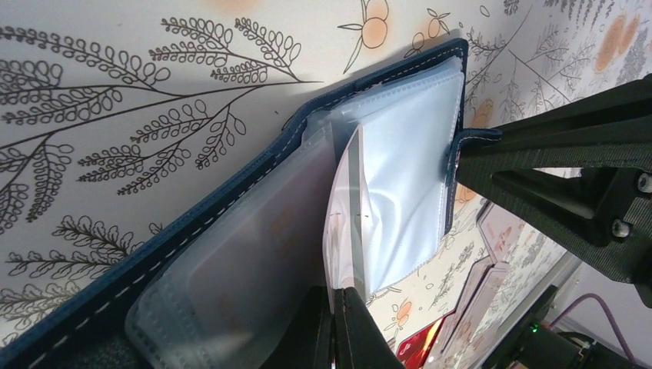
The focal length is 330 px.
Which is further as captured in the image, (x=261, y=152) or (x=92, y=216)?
(x=261, y=152)

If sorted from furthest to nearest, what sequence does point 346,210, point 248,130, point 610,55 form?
point 610,55
point 346,210
point 248,130

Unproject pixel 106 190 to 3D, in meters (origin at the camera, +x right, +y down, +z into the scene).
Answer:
(-0.049, 0.001, 0.073)

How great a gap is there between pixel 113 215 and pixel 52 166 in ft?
0.053

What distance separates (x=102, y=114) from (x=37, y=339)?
51 mm

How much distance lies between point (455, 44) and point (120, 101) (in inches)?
4.59

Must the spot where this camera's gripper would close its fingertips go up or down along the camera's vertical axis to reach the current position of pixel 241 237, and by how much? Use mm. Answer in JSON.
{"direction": "up", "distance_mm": 20}

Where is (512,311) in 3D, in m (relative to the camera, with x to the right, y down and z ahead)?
(0.236, 0.163, 0.421)

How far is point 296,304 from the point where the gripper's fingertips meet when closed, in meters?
0.021

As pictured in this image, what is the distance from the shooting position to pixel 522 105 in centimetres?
19.3

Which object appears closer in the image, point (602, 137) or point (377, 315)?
point (602, 137)

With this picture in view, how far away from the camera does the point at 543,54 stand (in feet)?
0.605

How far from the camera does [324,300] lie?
8.3 centimetres

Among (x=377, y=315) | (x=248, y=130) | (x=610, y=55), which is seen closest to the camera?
(x=248, y=130)

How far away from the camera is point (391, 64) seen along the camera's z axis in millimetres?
113

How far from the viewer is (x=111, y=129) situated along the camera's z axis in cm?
6.9

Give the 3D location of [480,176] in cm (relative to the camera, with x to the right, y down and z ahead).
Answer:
(6.7, -0.3, 14.6)

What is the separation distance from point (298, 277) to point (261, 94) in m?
0.059

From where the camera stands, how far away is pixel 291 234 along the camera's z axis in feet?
0.336

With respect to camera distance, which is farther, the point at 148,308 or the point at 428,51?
the point at 428,51

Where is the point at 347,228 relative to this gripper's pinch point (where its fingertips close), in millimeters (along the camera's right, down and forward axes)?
(5, -18, 23)

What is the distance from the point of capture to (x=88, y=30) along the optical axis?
0.199 ft

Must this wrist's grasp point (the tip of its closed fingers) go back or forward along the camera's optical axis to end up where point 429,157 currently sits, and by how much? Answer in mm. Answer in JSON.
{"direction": "forward", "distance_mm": 35}

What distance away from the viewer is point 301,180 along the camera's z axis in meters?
0.099

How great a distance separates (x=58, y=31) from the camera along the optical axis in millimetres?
58

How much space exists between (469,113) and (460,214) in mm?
66

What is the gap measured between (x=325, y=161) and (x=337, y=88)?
0.074 ft
